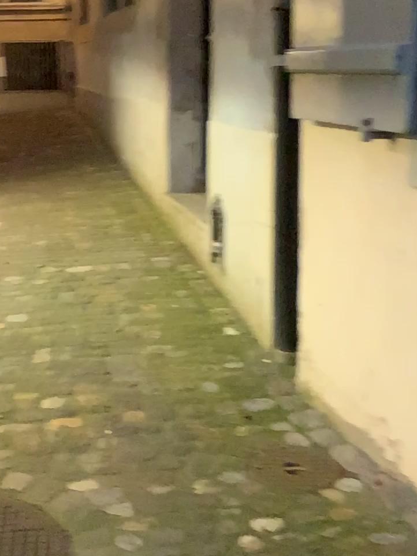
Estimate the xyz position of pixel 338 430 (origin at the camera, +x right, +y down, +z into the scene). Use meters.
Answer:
(0.39, 0.46, 2.84)

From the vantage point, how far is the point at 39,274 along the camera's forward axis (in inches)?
166

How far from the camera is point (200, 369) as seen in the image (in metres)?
3.24

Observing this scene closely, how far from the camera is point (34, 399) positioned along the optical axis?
302cm

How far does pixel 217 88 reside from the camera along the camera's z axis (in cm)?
362

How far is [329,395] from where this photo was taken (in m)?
2.90

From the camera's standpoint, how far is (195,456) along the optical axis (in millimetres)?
2681

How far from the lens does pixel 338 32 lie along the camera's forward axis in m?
2.52

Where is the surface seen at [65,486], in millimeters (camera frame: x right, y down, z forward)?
(-391, 571, 2514)

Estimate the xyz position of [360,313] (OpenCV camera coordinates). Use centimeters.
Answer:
(43, 10, 268)

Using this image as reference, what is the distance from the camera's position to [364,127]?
2.44 metres

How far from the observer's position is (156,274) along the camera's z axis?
4198 millimetres
